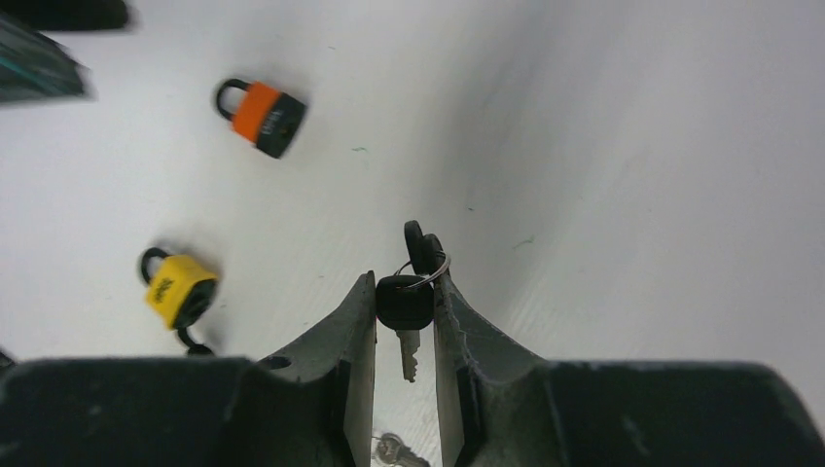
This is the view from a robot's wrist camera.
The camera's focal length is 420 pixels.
Ignore everything else; how wide is the orange padlock? Measure in inches. Tell me briefly.
Just about 1.6 inches.
